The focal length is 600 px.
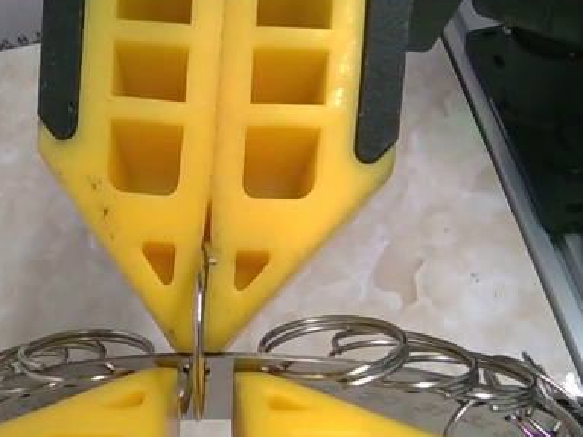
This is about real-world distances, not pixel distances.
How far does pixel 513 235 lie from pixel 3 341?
1.067 feet

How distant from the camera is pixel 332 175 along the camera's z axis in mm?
85

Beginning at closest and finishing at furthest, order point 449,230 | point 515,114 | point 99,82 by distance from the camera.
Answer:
point 99,82, point 449,230, point 515,114

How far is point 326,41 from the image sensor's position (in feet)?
0.273

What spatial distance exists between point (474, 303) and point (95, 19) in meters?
0.307

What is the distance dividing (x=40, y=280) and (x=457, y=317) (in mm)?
271

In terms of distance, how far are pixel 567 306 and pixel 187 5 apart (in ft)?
1.016

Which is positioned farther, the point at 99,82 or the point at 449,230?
the point at 449,230

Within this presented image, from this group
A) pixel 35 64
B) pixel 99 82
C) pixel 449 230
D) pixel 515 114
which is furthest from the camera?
pixel 35 64

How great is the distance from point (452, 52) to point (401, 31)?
43.7cm

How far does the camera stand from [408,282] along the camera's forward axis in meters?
0.363

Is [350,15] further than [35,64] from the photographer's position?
No

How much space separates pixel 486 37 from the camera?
1.604 ft

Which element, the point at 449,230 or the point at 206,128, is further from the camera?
the point at 449,230

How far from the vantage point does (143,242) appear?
0.082m

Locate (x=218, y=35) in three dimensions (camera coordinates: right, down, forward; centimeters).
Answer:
(-1.0, -2.5, 8.1)

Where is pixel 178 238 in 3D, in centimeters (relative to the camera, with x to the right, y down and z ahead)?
(-1.6, 0.3, 8.3)

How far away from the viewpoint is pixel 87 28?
0.258 feet

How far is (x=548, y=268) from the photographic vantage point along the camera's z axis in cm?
35.8

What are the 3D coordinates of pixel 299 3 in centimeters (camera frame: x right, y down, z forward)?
(0.1, -3.2, 8.8)

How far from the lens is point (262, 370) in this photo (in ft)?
0.319

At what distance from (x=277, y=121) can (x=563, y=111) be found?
356mm

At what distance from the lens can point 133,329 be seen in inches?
14.49
